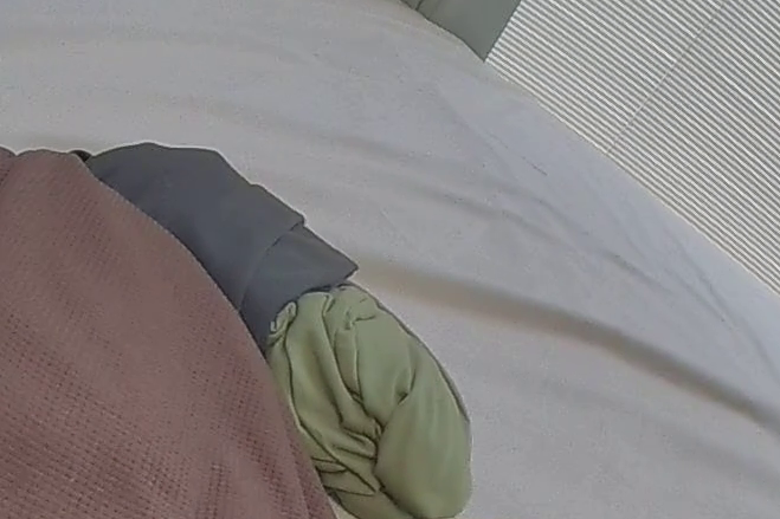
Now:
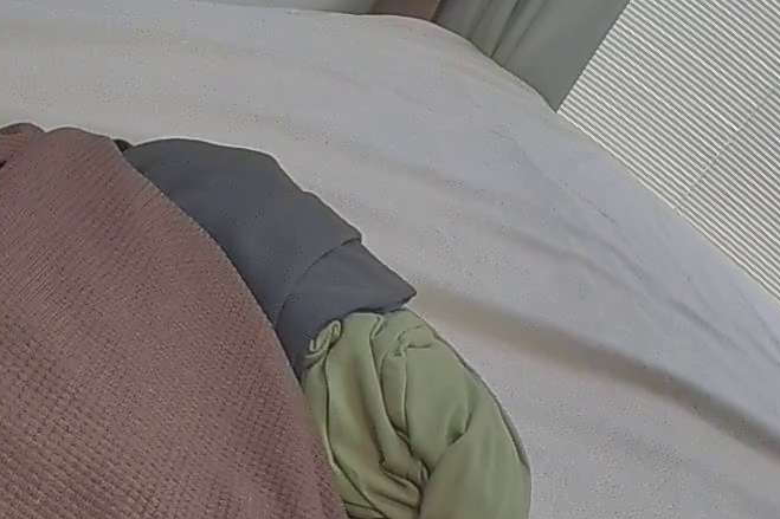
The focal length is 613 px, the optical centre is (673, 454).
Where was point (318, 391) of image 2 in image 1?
[282, 366]
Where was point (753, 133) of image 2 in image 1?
[682, 75]
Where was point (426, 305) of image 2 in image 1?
[367, 276]
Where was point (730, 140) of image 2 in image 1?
[660, 83]
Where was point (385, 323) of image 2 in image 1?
[334, 300]
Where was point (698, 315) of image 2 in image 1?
[627, 262]
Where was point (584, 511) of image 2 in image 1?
[520, 453]
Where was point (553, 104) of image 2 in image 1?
[481, 53]
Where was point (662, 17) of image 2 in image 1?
out of view
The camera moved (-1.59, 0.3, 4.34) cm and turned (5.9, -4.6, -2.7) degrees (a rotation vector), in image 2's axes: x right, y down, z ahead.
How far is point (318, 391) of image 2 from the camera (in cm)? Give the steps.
Same point in image 1: (282, 366)
Lens distortion: too large to triangulate
Estimated depth ≈ 20.8 cm
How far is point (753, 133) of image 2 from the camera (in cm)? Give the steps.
Same point in image 1: (682, 75)
Lens distortion: too large to triangulate
Estimated depth ≈ 107.3 cm
